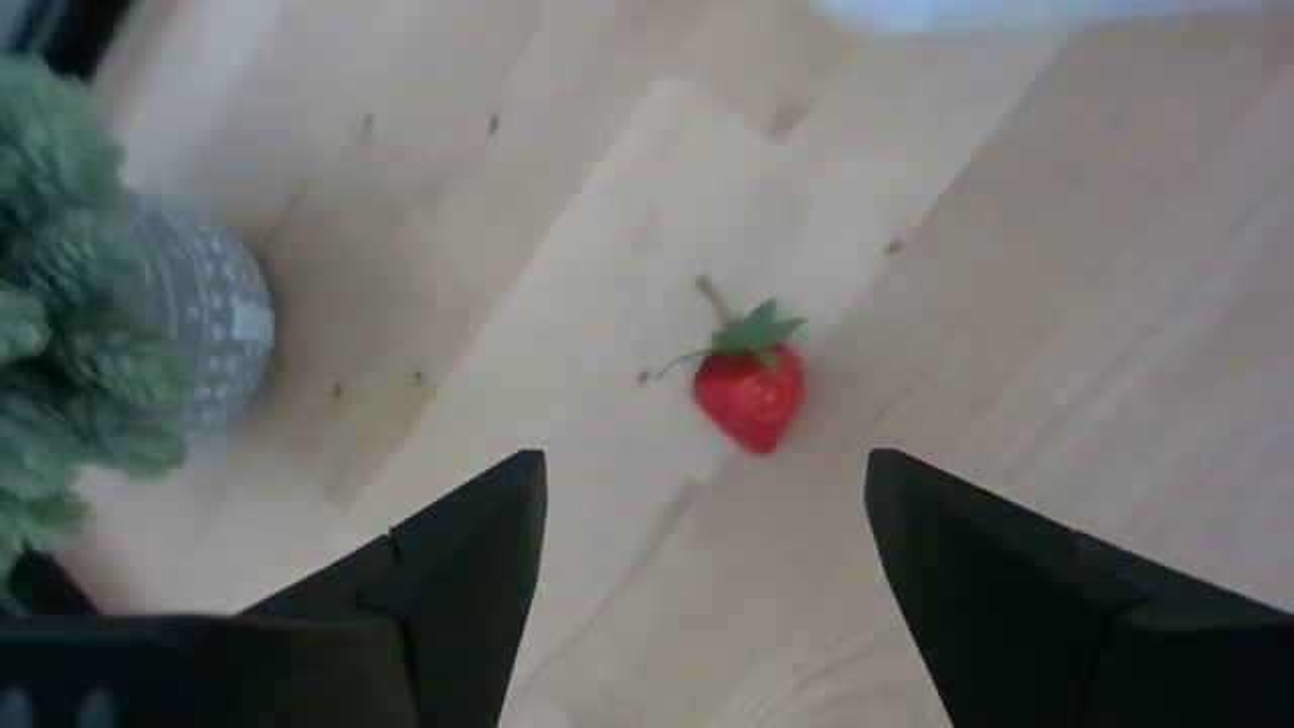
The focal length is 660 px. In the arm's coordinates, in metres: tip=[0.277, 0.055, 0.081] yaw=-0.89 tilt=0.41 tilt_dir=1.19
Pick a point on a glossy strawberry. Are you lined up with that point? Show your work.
Glossy strawberry: at (753, 391)
Going straight down, the gripper lands at: (747, 439)
Error right in the picture ≈ 0.002 m
Error up in the picture ≈ 0.014 m
Picture right, in the arm's axes = (cos(yaw), sin(yaw)) = (cos(-0.89), sin(-0.89)) = (0.629, -0.777)
Picture up, in the arm's axes = (-sin(yaw), cos(yaw)) = (0.777, 0.629)
Move = error right · picture right + error up · picture up = 0.002 · (0.629, -0.777) + 0.014 · (0.777, 0.629) = (0.012, 0.007) m
Target = tip + move = (0.277, 0.055) + (0.012, 0.007) = (0.289, 0.062) m
Distance to move = √(0.012² + 0.007²) = 0.014 m
Lined up (within 0.02 m)? 0.014 < 0.02, so yes
